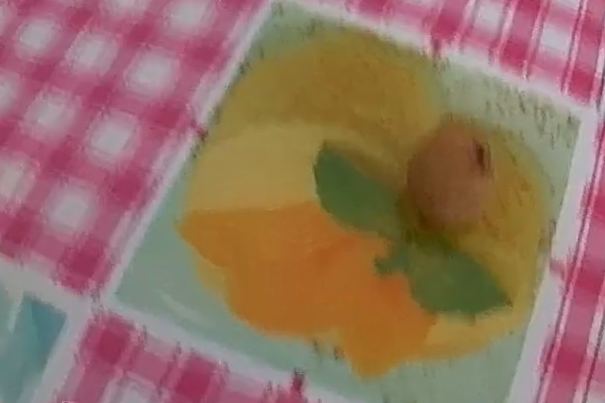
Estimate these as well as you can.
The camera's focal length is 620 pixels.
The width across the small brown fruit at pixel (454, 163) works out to 1 inch.
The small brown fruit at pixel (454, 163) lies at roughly 7 inches from the camera.
